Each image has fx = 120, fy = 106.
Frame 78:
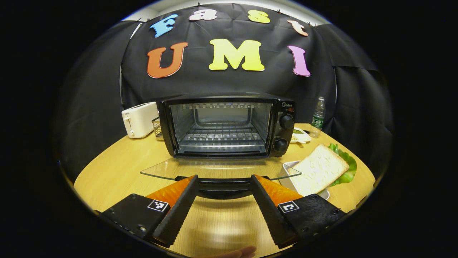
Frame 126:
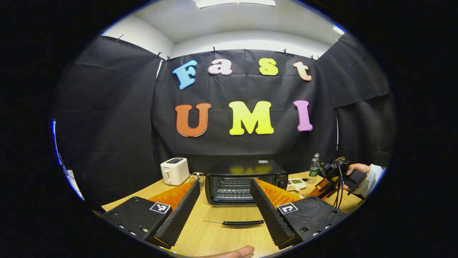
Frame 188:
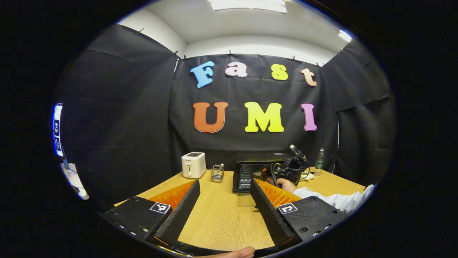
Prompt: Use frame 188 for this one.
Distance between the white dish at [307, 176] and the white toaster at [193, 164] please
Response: About 71.0cm

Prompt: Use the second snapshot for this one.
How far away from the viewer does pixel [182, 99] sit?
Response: About 88.6cm

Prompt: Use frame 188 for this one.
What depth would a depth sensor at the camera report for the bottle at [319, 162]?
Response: About 52.8cm

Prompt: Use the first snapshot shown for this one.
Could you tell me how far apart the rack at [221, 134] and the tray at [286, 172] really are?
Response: About 24.9cm

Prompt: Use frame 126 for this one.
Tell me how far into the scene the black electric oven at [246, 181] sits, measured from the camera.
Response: About 58.6cm

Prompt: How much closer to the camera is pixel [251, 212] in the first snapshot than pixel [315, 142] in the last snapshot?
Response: 66.5cm

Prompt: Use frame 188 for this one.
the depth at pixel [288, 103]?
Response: About 89.7cm

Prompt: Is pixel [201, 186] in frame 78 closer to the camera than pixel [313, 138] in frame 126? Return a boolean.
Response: True

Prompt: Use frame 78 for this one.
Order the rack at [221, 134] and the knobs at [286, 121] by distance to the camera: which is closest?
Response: The knobs

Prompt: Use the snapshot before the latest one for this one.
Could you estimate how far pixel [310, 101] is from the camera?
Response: About 74.4cm

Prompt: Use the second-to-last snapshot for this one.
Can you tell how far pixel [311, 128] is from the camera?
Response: About 75.3cm

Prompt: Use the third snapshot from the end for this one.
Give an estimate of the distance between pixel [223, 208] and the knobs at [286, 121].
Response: About 24.0cm

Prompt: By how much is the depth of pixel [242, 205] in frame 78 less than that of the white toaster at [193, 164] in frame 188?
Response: 45.2cm

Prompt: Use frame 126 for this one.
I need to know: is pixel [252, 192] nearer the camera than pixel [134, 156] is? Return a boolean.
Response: True

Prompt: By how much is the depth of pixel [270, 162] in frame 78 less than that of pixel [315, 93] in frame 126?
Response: 44.1cm

